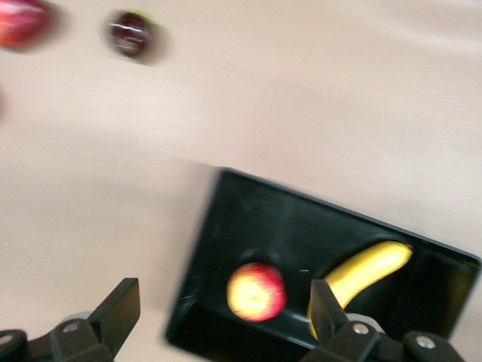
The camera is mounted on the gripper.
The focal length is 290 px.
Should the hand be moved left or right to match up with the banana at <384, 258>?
right

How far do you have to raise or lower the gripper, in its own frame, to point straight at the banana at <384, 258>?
down by 6.0 cm

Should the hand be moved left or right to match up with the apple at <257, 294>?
right

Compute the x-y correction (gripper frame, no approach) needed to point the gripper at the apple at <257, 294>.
right by 2.8 cm, down by 10.5 cm

